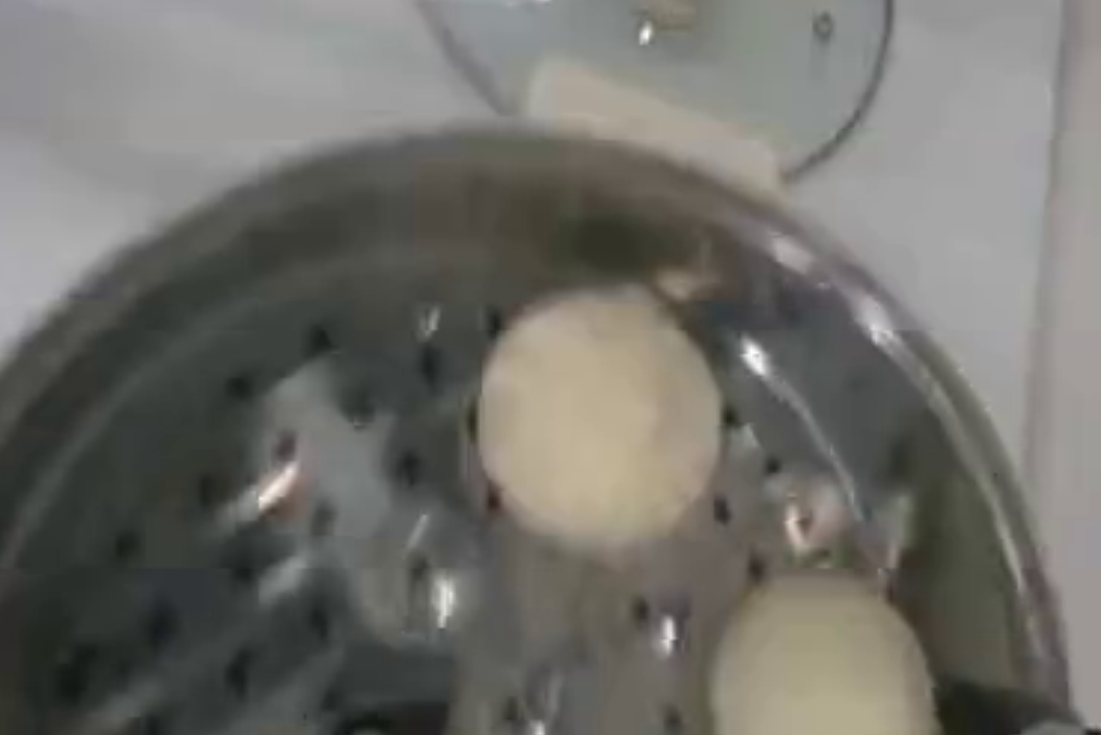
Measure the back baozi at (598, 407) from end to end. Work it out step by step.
Real size ≈ 7.7 cm
Endpoints: (598, 293), (598, 551)
Size in the image = 551 - 293 = 258 px
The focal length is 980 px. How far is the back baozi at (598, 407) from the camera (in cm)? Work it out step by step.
Depth = focal length · real size / size in the image = 980 · 7.7 / 258 = 29.2 cm
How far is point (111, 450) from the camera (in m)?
0.26
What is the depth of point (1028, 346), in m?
0.58
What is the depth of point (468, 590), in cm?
29.3
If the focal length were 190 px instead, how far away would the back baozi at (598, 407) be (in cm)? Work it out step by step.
Depth = focal length · real size / size in the image = 190 · 7.7 / 258 = 5.7 cm
